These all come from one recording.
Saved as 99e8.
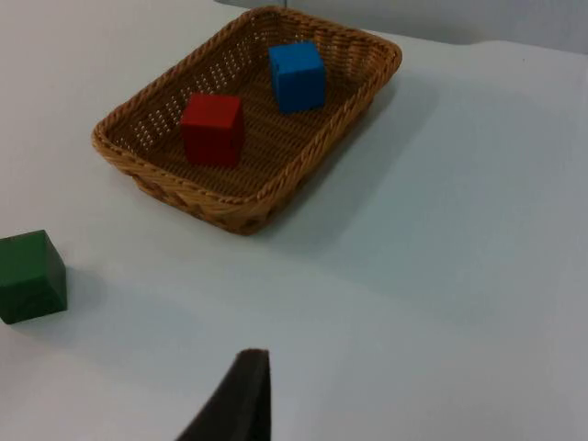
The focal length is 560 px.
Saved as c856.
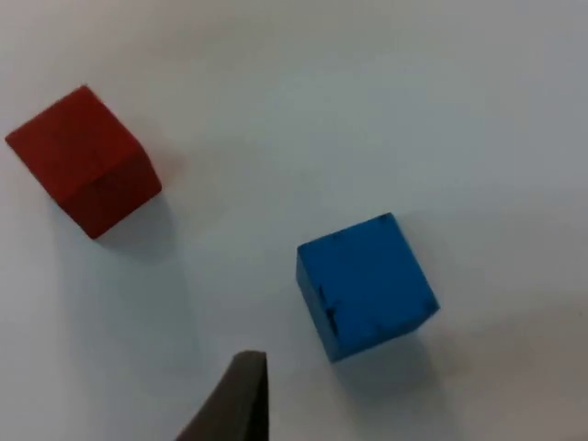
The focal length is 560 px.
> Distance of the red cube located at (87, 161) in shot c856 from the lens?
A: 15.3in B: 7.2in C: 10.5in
C
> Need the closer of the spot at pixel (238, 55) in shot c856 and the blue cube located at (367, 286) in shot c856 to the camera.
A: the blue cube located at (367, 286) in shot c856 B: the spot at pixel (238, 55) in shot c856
A
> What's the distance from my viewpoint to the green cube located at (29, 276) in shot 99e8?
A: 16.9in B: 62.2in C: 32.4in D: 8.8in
A
